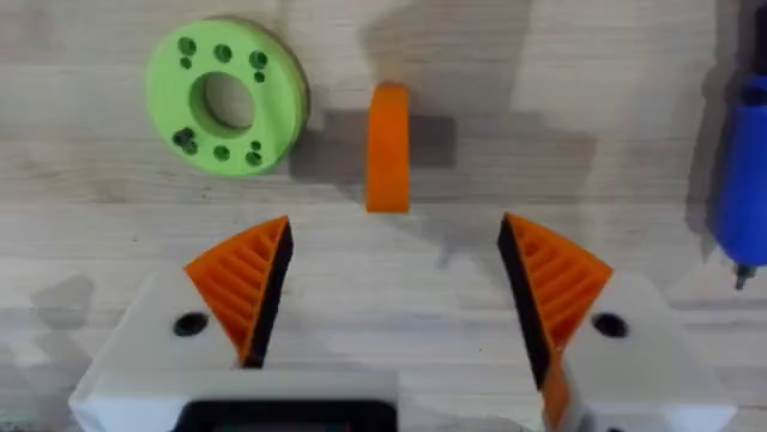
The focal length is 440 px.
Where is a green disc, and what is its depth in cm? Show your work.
Position in the image: (228, 47)
Endpoints: (146, 97), (307, 97)
Size in the image = 307 - 146 = 161 px
Physical size: about 9.1 cm
Depth = focal length * physical size / size in the image = 440 * 9.1 / 161 = 24.9 cm
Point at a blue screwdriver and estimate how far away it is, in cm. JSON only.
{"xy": [741, 203], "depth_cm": 25.0}
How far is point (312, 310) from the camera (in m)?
0.340
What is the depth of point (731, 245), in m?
0.265
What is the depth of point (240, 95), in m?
0.266
